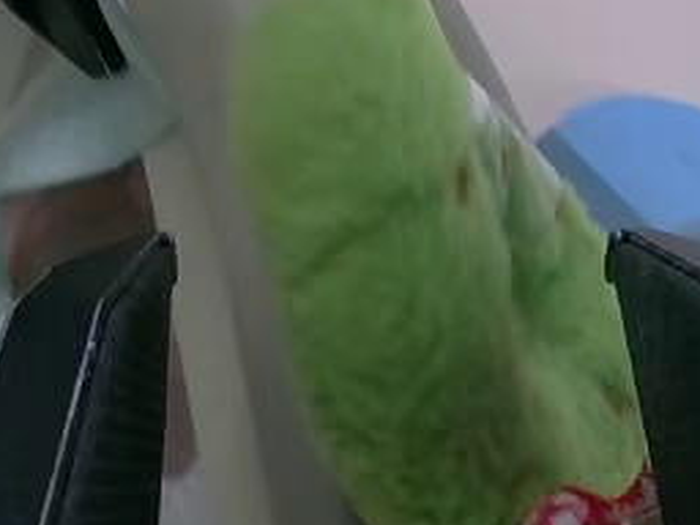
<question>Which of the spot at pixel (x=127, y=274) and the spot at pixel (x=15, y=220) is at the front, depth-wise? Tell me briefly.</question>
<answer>The spot at pixel (x=127, y=274) is the nearer one.</answer>
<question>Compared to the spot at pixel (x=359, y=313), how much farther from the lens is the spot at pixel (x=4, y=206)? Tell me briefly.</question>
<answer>Something like 83 mm.</answer>
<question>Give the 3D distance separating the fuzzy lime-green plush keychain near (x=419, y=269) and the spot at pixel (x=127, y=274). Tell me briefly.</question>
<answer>About 24 mm.</answer>
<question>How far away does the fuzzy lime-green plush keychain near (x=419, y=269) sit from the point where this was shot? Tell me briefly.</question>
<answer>The fuzzy lime-green plush keychain near (x=419, y=269) sits about 91 mm away.</answer>
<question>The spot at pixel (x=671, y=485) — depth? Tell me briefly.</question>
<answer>About 86 mm from the camera.</answer>
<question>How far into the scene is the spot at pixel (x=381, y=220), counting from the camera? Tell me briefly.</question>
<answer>89 mm.</answer>
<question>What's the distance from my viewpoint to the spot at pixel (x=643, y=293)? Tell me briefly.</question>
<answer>Maybe 90 mm.</answer>
